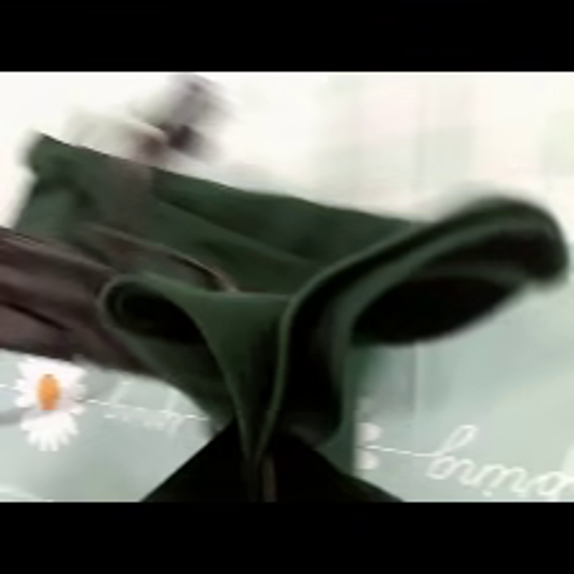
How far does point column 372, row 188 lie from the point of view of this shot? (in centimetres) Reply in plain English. Point column 372, row 188 lies at roughly 42.6 cm from the camera.
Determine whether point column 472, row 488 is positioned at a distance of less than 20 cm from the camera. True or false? false
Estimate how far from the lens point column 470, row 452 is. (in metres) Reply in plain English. The estimated depth of point column 470, row 452 from the camera is 0.370 m.
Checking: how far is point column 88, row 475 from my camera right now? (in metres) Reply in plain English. The depth of point column 88, row 475 is 0.583 m.
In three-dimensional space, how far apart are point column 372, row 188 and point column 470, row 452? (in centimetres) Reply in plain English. The straight-line distance between point column 372, row 188 and point column 470, row 452 is 19.4 cm.
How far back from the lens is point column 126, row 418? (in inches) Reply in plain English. Point column 126, row 418 sits 21.9 in from the camera.
